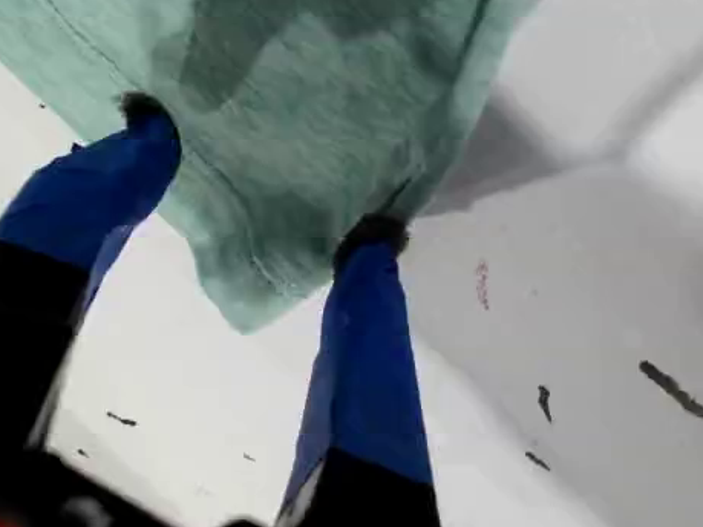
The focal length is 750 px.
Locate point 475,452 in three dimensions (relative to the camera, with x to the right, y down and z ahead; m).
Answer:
(0.026, 0.039, 0.155)

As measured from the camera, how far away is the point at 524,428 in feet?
0.478

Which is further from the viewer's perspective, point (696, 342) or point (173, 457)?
point (173, 457)

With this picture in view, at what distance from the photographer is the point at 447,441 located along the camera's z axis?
0.157 meters

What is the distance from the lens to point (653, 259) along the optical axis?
0.116m

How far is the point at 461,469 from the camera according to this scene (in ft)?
0.524

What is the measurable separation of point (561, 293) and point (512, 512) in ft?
0.192

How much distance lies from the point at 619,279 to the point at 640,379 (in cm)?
2.0

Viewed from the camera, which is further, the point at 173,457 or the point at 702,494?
the point at 173,457

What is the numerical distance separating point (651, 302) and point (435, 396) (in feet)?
0.158

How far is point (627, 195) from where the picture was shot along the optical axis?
11.4 centimetres

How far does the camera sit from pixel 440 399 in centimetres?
15.1

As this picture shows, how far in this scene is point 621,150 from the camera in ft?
0.363

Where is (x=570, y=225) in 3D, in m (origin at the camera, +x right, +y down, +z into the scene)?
(0.035, -0.006, 0.120)

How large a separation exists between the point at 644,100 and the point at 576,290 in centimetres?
3.3

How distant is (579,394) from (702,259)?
3.5 cm

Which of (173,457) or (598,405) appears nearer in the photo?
(598,405)

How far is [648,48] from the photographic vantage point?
0.102m

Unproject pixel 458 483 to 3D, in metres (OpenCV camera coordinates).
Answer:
(0.023, 0.048, 0.162)

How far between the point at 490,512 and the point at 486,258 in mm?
65

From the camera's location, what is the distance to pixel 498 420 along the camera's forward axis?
148mm
